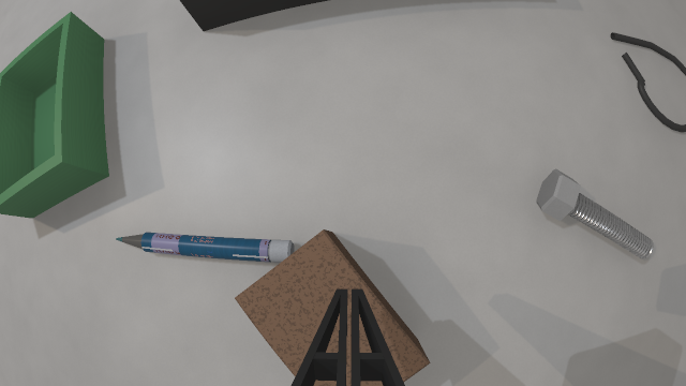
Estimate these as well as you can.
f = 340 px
Q1. Which is the more distant of the bolt located at (567, 199) and the tray located at (36, 119)?
A1. The tray.

Q2. In terms of distance to the camera, which is greater: pixel (473, 317) or the box located at (307, 298)?
A2. Pixel (473, 317).

Q3. How much is the distance from the tray located at (36, 119) to pixel (515, 134)?
A3. Around 304 millimetres.

